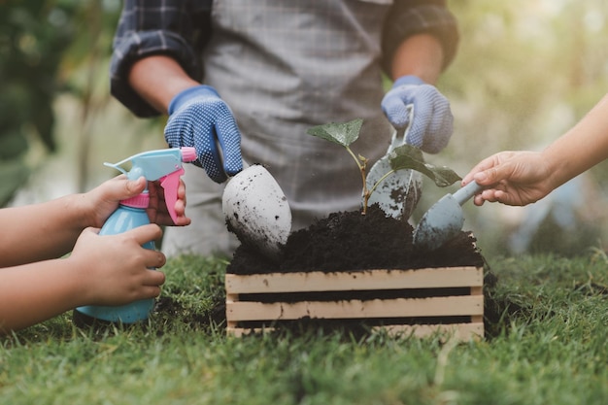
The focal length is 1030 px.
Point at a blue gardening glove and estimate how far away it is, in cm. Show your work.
Location: (206, 131)
Edge pixels: (182, 91), (232, 174)
Span in the image = sqrt((232 - 182)^2 + (174 - 91)^2) = 97 px
Real span: about 13.3 cm
Depth = focal length * real span / span in the image = 1030 * 13.3 / 97 = 141.2 cm
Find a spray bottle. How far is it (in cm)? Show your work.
Location: (139, 218)
Edge pixels: (104, 322), (164, 150)
Span in the image = sqrt((164 - 104)^2 + (322 - 150)^2) = 182 px
Real span: about 23.4 cm
Depth = focal length * real span / span in the image = 1030 * 23.4 / 182 = 132.4 cm
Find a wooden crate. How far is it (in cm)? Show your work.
Location: (392, 312)
Edge pixels: (227, 298), (482, 300)
Span in the image = sqrt((482 - 227)^2 + (300 - 298)^2) = 255 px
Real span: about 30.6 cm
Depth = focal length * real span / span in the image = 1030 * 30.6 / 255 = 123.6 cm
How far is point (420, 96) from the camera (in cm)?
155.0
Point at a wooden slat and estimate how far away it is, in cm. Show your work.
Location: (403, 329)
Edge pixels: (226, 331), (483, 329)
Span in the image = sqrt((483 - 226)^2 + (331 - 329)^2) = 257 px
Real span: about 30.9 cm
Depth = focal length * real span / span in the image = 1030 * 30.9 / 257 = 123.8 cm
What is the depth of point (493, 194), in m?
1.342
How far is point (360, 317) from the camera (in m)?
1.244
